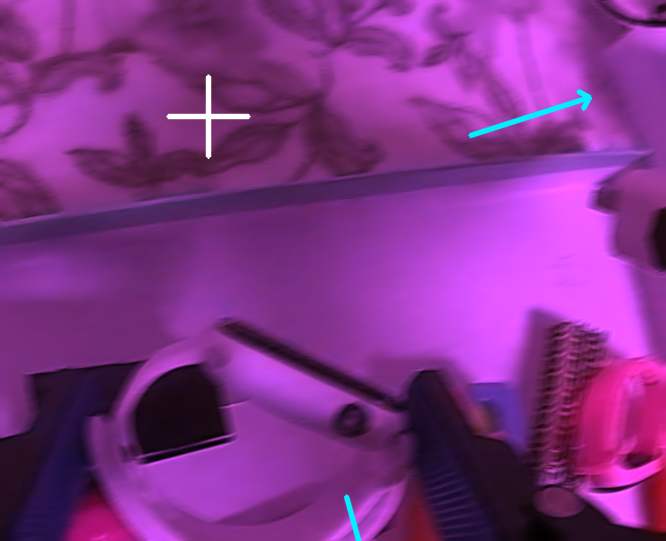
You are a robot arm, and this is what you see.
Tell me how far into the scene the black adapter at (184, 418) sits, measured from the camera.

0.156 m

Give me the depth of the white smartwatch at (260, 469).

0.196 m

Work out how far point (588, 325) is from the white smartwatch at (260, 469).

0.150 m

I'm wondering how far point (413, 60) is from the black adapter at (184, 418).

0.186 m

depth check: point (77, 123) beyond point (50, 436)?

yes

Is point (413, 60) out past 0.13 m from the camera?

yes

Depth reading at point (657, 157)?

0.290 m

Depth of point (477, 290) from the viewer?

0.238 m

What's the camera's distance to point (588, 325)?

0.252 m

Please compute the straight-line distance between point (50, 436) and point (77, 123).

0.152 m

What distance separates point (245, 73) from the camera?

0.234 m

